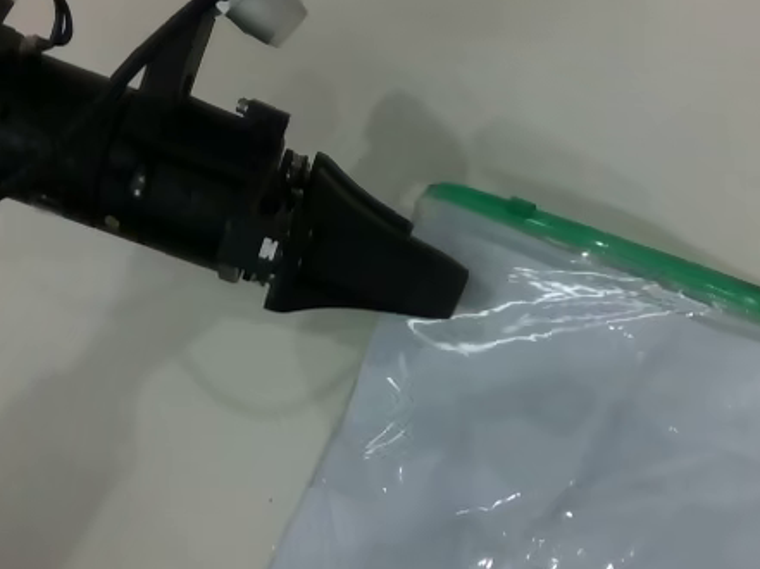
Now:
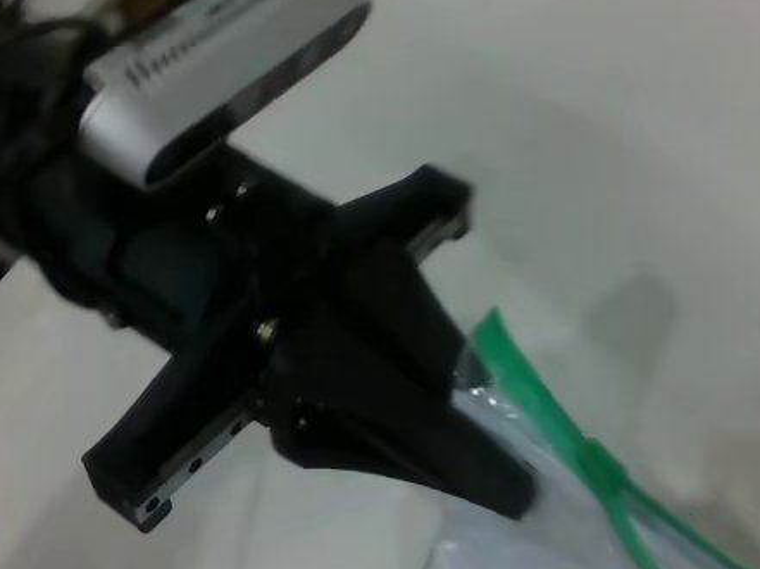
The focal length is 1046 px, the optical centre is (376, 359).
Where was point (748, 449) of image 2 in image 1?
[594, 190]
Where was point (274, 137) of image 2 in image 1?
hidden
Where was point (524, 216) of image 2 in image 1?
[358, 82]
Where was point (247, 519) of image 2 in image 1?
[188, 400]
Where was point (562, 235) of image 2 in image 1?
[396, 86]
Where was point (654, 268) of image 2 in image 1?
[479, 87]
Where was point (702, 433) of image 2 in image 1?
[556, 192]
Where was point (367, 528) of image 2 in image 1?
[303, 363]
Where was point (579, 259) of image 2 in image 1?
[416, 100]
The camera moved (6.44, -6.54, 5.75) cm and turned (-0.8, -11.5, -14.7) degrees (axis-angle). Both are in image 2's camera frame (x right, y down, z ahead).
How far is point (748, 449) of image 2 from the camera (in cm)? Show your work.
Match in image 1: (594, 190)
Lens distortion: small
Without the rotation = (594, 190) rotated by (0.8, 11.5, 14.7) degrees = (866, 256)
Shift in y = 256 - 449 = -193 px
Pixels from centre = 256 - 359 = -103 px
Depth = (focal length × move down - pixels from centre × move ahead) / shift = (1046 × (-6.54) - (-103) × 5.75) / (-193) = (-6840.84 - (-592.25)) / (-193) = -6248.59 / (-193) = 32.4 cm
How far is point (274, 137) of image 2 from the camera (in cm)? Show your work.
Match in image 1: hidden, so can't triangulate
Depth ≈ 57.3 cm
